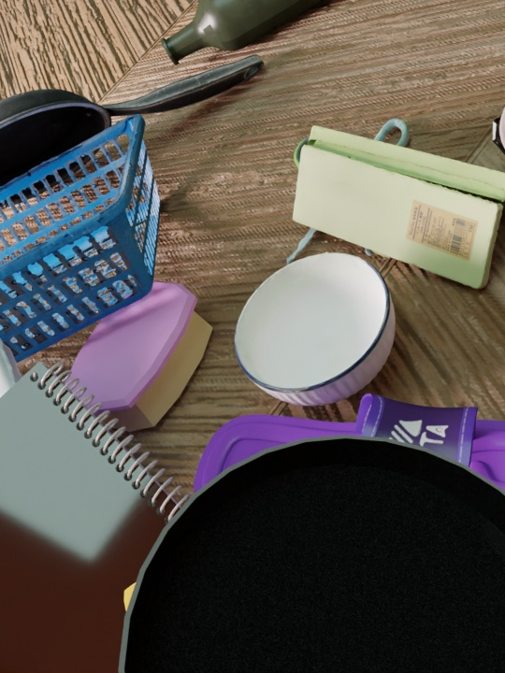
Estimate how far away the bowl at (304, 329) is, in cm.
62.2
